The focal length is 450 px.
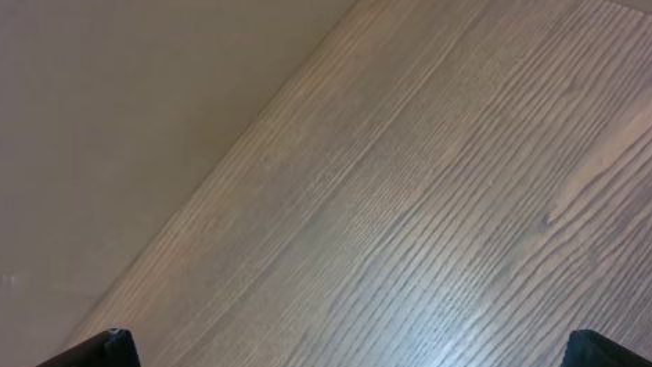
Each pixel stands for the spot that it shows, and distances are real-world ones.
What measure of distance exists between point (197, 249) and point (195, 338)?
109 millimetres

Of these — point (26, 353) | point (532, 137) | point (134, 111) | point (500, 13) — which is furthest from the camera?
point (26, 353)

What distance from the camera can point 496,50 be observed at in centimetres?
51.8

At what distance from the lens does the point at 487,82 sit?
507mm

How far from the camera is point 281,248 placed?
0.529 m

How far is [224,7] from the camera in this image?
501 mm

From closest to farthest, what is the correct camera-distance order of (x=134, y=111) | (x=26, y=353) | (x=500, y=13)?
(x=134, y=111) → (x=500, y=13) → (x=26, y=353)

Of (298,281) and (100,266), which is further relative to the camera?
(100,266)

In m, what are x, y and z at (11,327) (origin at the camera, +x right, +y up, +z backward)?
(-0.375, -0.172, -0.542)

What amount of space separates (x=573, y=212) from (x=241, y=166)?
1.293 feet

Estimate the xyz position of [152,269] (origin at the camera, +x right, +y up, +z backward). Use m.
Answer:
(-0.225, -0.112, -0.592)

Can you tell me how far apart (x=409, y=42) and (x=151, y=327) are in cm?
48.1

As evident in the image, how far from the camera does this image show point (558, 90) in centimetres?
47.2

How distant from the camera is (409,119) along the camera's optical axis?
528mm

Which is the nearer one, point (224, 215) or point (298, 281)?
point (298, 281)

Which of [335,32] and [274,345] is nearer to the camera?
[274,345]

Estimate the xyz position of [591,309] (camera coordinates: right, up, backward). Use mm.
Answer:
(237, -112, -386)

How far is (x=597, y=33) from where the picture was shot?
47.8cm

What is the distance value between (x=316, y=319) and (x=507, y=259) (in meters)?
0.207

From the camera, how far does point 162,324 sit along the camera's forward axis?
0.555 metres

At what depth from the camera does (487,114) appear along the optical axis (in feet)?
1.617

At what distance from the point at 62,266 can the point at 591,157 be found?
0.600 metres

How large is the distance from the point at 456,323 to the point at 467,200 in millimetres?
126
